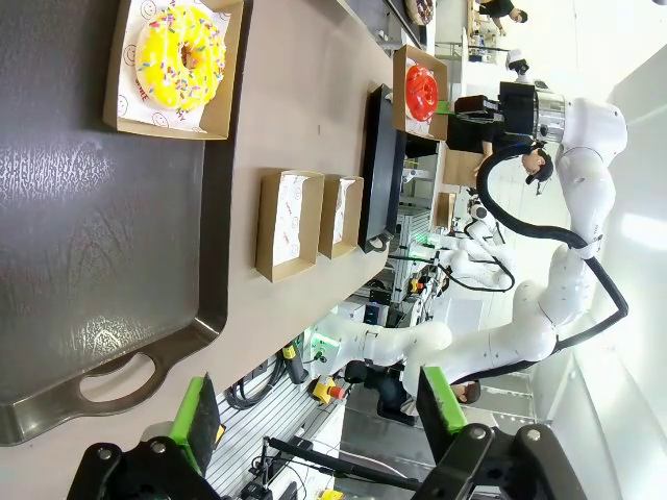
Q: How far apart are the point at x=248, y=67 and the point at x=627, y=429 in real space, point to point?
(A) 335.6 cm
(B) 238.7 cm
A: A
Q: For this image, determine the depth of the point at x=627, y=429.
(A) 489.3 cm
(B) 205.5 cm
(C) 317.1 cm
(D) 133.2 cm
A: B
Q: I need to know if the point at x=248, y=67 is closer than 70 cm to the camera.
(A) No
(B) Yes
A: B
